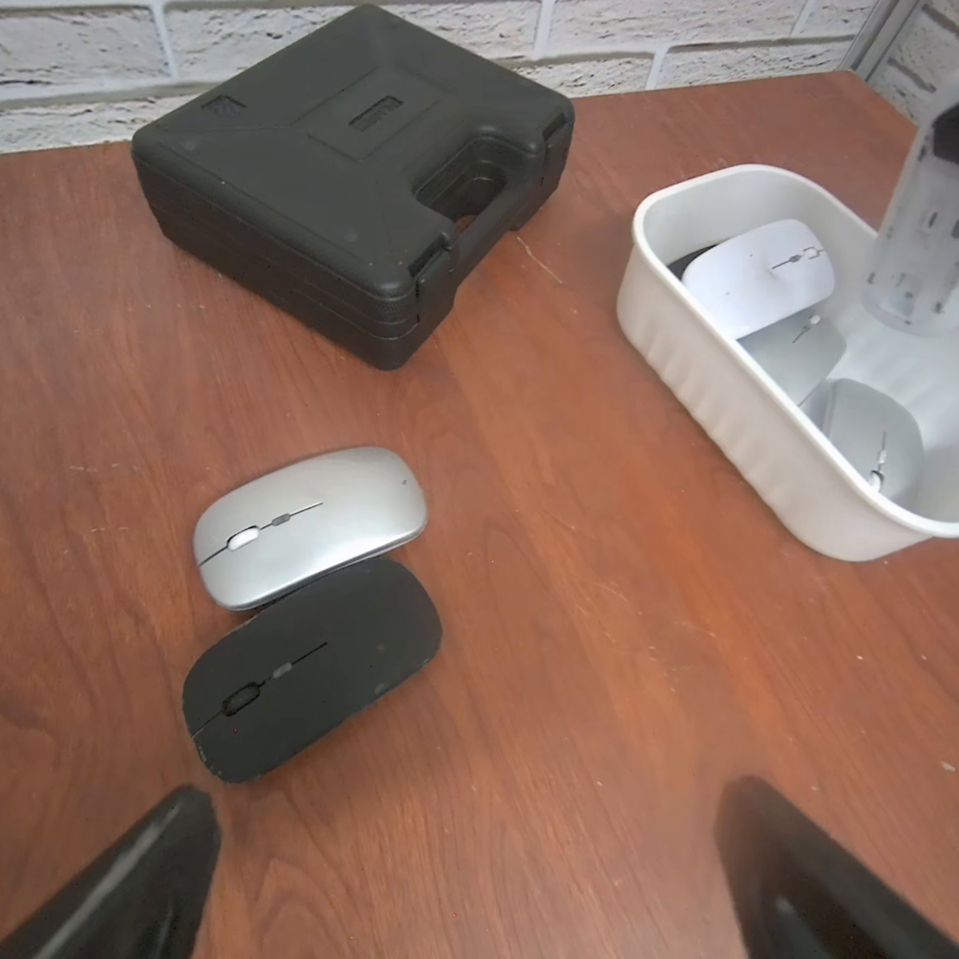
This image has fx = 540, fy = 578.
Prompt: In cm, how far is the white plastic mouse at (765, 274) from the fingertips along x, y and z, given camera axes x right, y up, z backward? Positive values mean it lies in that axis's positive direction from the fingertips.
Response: (18.3, 17.9, -24.3)

